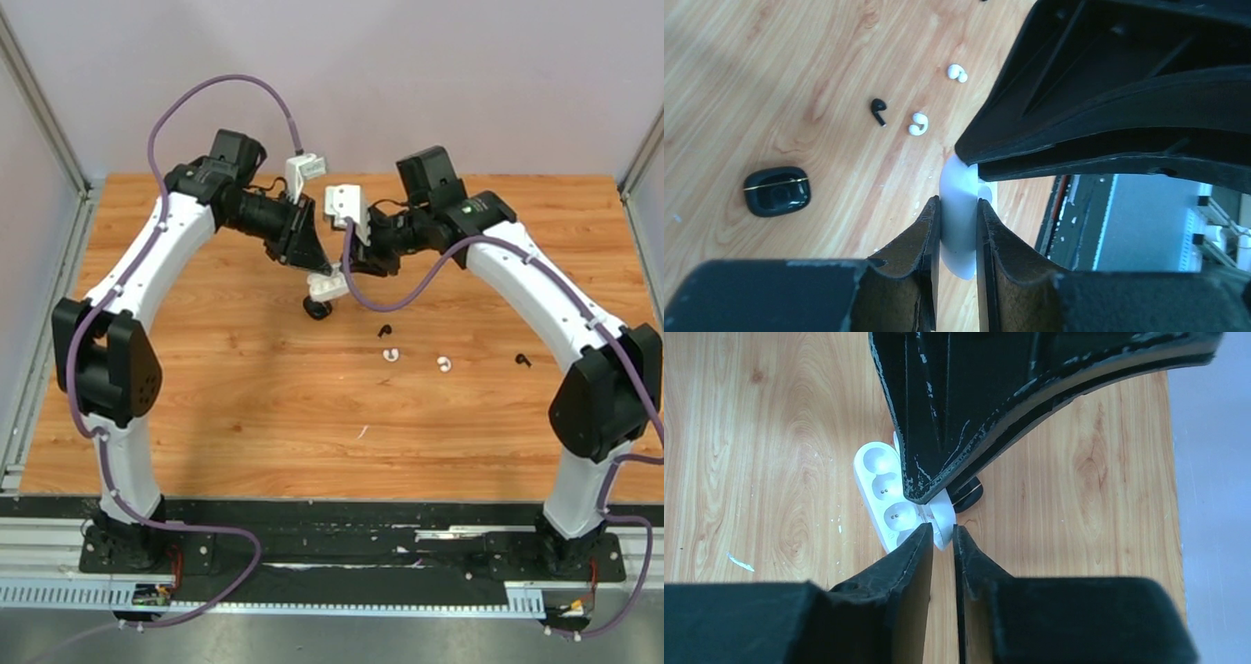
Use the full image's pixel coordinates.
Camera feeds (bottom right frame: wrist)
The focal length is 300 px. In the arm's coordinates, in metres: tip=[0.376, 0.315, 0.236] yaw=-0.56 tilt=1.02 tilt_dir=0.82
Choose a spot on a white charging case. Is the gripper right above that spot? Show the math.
White charging case: pixel (882, 494)
Going straight down, the gripper lands at: (900, 533)
Error right in the image: about -0.030 m
Error up in the image: about 0.019 m
Image right, in the arm's axes = (cos(yaw), sin(yaw)) = (cos(-0.56), sin(-0.56)) = (0.847, -0.531)
Image up, in the arm's axes = (-sin(yaw), cos(yaw)) = (0.531, 0.847)
Move = error right * image right + error up * image up = -0.030 * (0.847, -0.531) + 0.019 * (0.531, 0.847) = (-0.015, 0.032) m
Target = tip + move = (0.376, 0.315) + (-0.015, 0.032) = (0.361, 0.347) m
Length of the move = sqrt((-0.015)^2 + 0.032^2) = 0.035 m
Lined up (within 0.02 m)? 0.035 >= 0.02, so no
